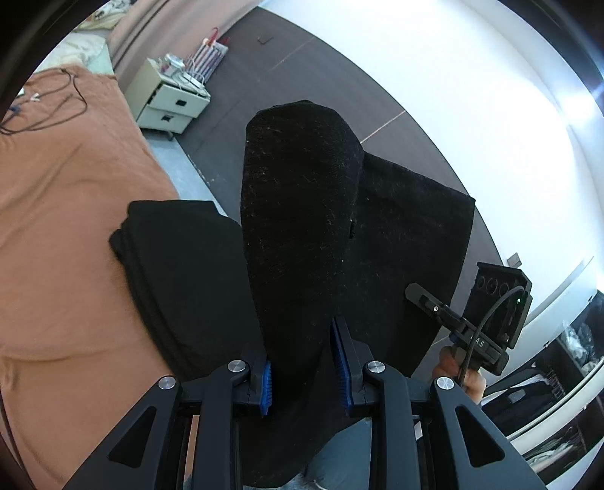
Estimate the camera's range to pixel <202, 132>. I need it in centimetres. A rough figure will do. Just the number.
119
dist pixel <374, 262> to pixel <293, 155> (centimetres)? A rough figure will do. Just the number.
14
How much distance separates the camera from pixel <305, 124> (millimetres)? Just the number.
61
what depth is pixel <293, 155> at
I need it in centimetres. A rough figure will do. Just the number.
6
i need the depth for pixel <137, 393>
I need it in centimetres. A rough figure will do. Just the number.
19
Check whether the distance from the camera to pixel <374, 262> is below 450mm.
yep
